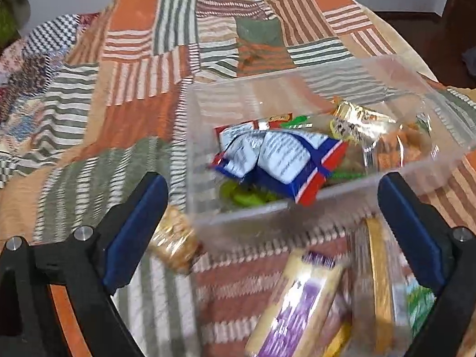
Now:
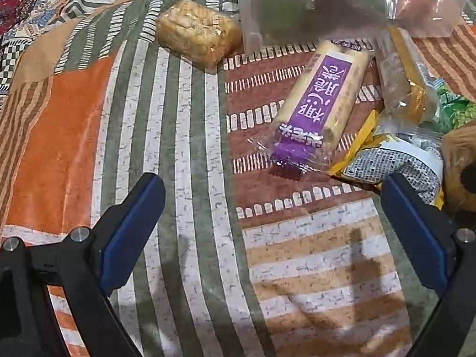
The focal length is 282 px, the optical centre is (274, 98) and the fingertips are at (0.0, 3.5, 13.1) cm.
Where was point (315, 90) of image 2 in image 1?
[281, 326]
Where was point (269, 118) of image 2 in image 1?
[241, 336]
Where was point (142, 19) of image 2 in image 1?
[108, 192]
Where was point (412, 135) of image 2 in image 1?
out of view
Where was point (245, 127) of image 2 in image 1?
[220, 341]
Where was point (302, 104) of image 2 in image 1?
[269, 342]
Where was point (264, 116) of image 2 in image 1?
[237, 332]
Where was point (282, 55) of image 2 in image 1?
[253, 259]
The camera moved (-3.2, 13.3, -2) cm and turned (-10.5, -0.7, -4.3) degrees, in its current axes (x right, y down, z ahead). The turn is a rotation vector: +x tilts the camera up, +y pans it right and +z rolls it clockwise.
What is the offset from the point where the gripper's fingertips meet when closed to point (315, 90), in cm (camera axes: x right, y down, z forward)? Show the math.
In image 1: (281, 326)
Lens distortion: too large to triangulate
Depth ≈ 19.2 cm
Right of the camera = (x − centre x) × depth / focal length = (315 − 274) × 19.2 / 282 = 2.8 cm
Down from the camera = (y − centre y) × depth / focal length = (90 − 98) × 19.2 / 282 = -0.5 cm
From the fingertips = (right, down, depth) − fingertips = (2.8, -0.5, 19.2) − (0.0, 3.5, 13.1) = (2.8, -4.0, 6.1) cm
Would the fingertips close on that exact spot? no
